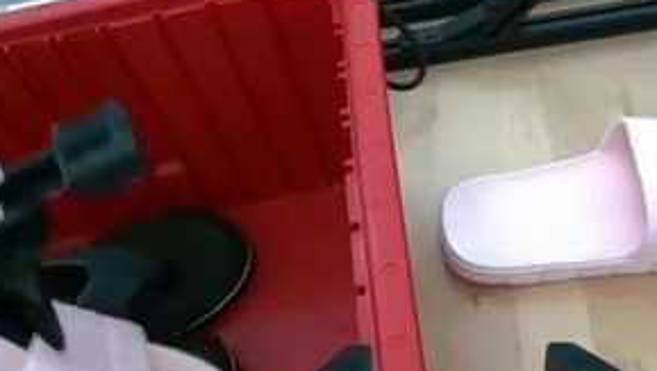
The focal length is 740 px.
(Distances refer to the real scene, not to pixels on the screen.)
A straight line from the spot at pixel (564, 199) to the spot at pixel (317, 199) would be 0.188 meters long.
The distance from the camera to the spot at pixel (553, 144) is 0.557 meters.
The camera sees the spot at pixel (60, 176) at a depth of 0.332 meters.
